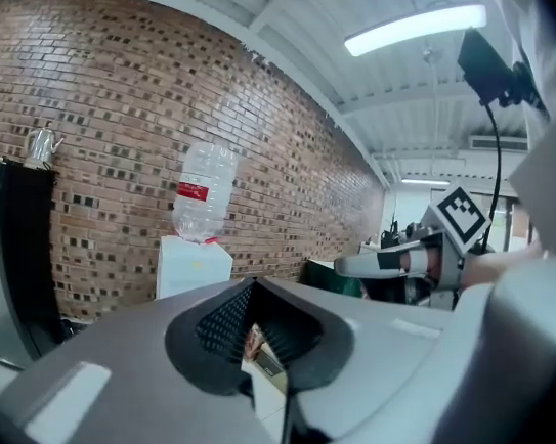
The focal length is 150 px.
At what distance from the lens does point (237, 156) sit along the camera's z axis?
0.991m

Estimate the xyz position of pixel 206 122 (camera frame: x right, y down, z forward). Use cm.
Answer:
(-44.7, -63.4, 79.9)

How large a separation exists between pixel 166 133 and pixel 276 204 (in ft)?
3.180

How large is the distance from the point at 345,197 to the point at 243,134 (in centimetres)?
178.1

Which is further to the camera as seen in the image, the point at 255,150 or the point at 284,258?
the point at 284,258

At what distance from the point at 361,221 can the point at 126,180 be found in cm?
336.8

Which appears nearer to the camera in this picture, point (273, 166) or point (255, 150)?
point (255, 150)

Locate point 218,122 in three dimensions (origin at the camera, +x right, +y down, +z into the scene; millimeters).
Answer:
(-383, -660, 850)

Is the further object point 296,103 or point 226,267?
point 296,103

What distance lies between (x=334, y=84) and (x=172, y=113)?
6.633ft

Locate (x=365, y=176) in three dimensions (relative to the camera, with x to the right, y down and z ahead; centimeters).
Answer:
(168.3, -83.9, 272.4)

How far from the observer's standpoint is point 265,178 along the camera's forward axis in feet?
3.911

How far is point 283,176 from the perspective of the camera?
1.312 metres

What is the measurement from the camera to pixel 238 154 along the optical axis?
99.6 centimetres

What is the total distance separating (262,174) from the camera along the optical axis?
116.8 centimetres

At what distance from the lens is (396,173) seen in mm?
3267

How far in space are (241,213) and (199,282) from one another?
0.626m

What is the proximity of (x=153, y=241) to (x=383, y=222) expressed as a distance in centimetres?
508.9

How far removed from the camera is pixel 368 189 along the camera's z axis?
9.662 feet

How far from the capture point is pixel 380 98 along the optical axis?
1.481 meters

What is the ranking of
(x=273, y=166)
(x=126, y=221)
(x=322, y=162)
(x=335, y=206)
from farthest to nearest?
(x=335, y=206) > (x=322, y=162) > (x=273, y=166) > (x=126, y=221)

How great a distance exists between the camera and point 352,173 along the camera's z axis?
229.9 centimetres

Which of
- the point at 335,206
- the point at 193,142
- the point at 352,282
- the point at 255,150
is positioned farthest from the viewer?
the point at 335,206
